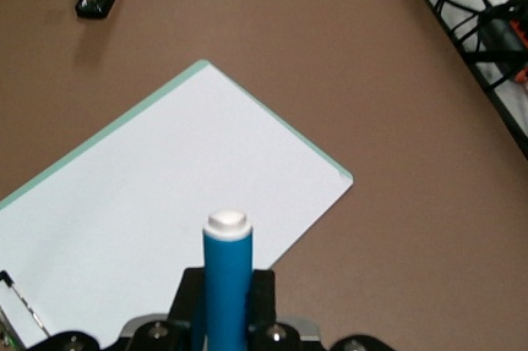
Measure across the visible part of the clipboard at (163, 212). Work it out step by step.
Physical span ≈ 30.6 cm
Edge pixels: (2, 327), (288, 125)
Span in the image = sqrt((288 - 2)^2 + (327 - 125)^2) = 350 px
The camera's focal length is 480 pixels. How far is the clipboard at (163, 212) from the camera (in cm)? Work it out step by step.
Depth = focal length * physical span / span in the image = 480 * 30.6 / 350 = 42.0 cm
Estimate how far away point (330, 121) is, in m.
0.494
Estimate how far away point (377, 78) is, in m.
0.527
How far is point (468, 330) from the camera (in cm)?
37.9
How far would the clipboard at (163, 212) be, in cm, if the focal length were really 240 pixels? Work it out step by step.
Depth = focal length * physical span / span in the image = 240 * 30.6 / 350 = 21.0 cm
